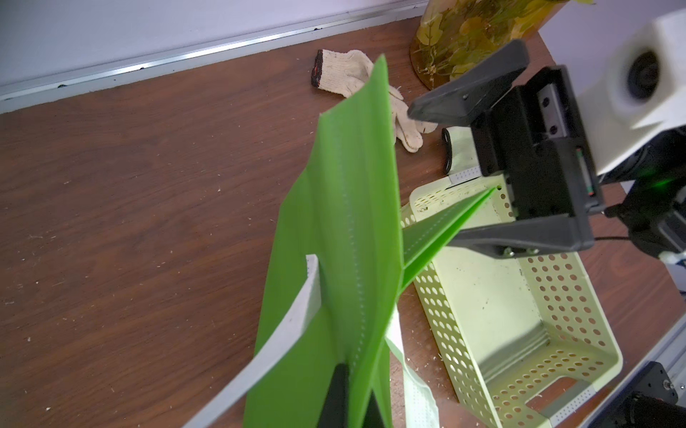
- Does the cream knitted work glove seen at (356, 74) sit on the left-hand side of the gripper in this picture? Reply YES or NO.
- NO.
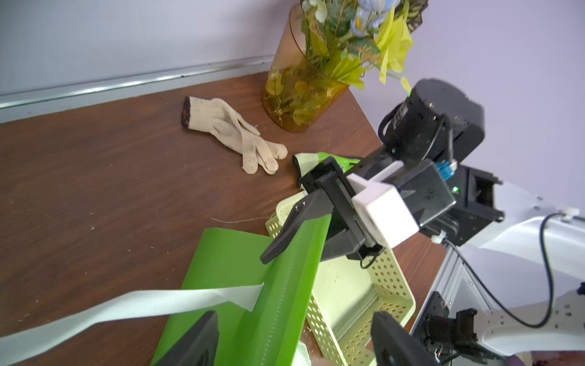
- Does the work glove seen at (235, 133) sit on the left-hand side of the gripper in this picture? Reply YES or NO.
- YES.
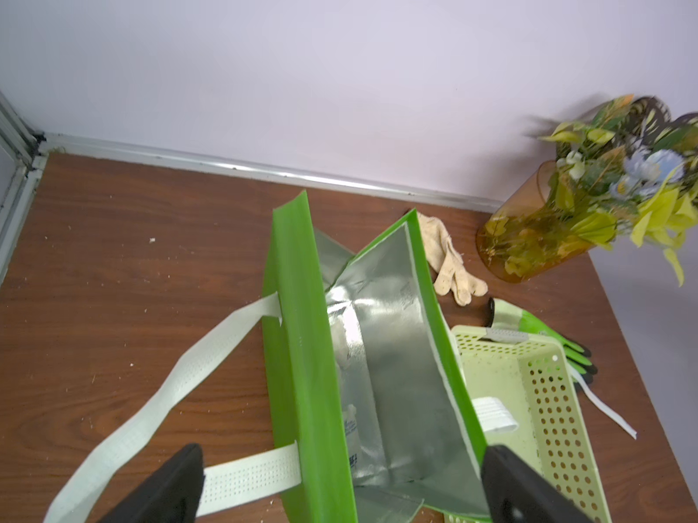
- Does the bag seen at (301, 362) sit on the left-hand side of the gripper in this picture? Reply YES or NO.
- YES.
